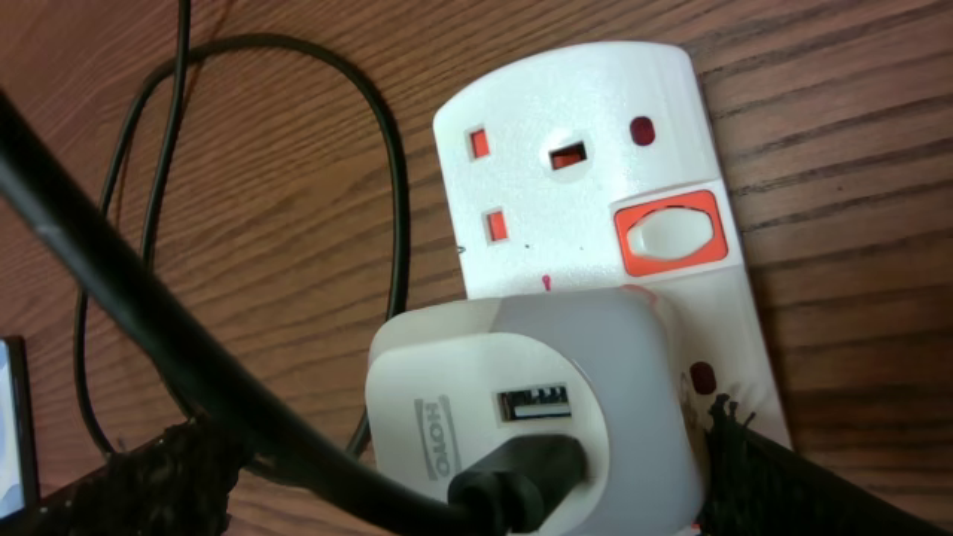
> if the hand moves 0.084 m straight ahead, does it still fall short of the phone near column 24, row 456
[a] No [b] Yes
b
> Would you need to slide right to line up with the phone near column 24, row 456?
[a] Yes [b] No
b
